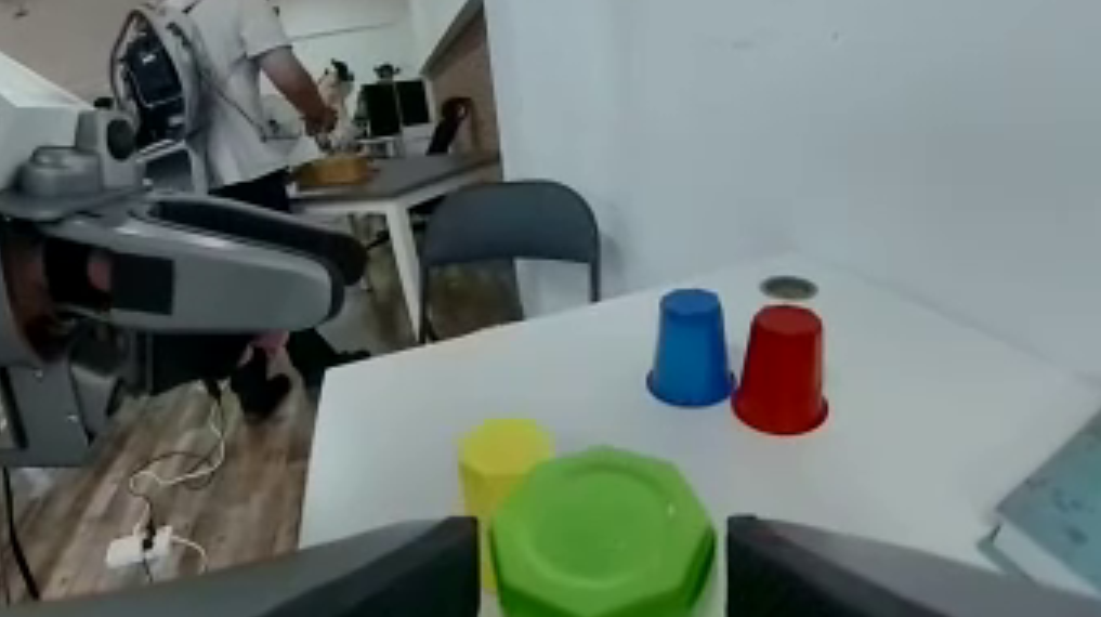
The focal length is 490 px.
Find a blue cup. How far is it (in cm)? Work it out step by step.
Location: (693, 371)
Edges: (690, 290), (690, 407)
Size in the image = 407 - 290 = 117 px
True size ~ 9.1 cm
Distance = focal length * true size / size in the image = 490 * 9.1 / 117 = 38.1 cm
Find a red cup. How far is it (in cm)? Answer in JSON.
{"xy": [777, 394], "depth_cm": 32.9}
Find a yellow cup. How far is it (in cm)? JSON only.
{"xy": [505, 446], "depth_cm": 23.4}
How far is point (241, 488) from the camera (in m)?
1.390
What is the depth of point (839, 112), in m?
0.537
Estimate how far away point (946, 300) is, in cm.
45.7
